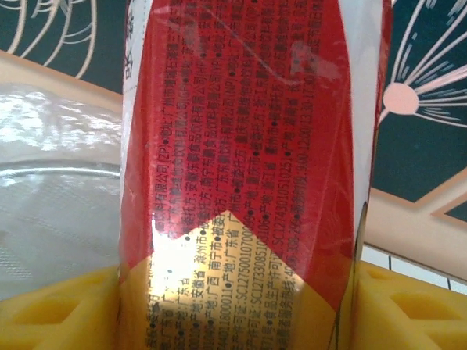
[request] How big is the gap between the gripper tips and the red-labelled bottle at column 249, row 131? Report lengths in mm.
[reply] Around 50mm, I'd say.
